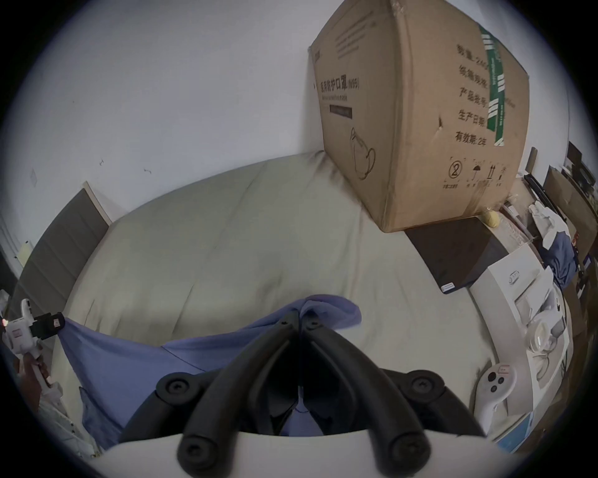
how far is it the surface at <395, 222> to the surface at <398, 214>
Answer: 2.3 cm
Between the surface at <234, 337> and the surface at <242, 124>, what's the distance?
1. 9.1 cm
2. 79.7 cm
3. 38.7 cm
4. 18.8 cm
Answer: 2. 79.7 cm
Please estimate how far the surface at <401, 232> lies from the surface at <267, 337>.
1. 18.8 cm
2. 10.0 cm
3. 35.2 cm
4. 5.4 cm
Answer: 3. 35.2 cm
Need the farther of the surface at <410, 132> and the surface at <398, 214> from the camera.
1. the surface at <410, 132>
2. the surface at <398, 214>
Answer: 2. the surface at <398, 214>
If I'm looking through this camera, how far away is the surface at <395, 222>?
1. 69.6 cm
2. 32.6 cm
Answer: 2. 32.6 cm
